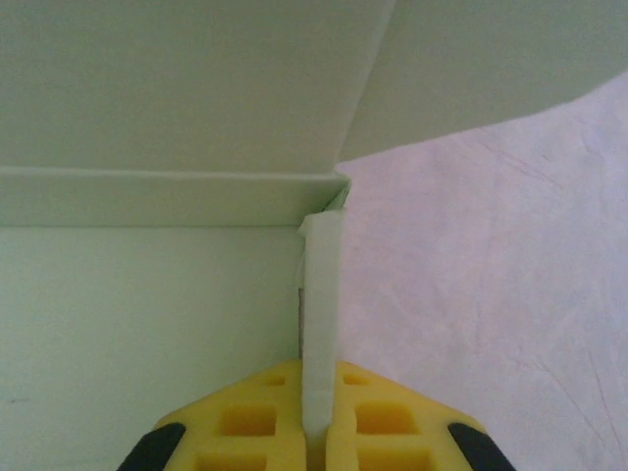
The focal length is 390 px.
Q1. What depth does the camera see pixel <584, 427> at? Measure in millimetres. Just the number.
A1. 120

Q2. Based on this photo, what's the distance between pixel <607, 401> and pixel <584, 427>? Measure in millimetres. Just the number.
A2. 12

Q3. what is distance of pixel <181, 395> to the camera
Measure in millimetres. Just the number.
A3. 98

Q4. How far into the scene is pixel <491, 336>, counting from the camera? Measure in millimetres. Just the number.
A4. 114

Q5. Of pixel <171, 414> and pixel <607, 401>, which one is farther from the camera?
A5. pixel <607, 401>

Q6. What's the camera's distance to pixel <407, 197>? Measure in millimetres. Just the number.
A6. 109

